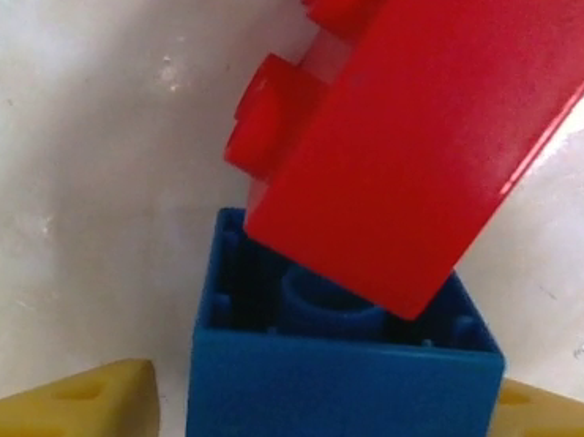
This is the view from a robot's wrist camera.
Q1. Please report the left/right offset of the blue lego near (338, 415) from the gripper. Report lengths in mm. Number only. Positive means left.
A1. -5

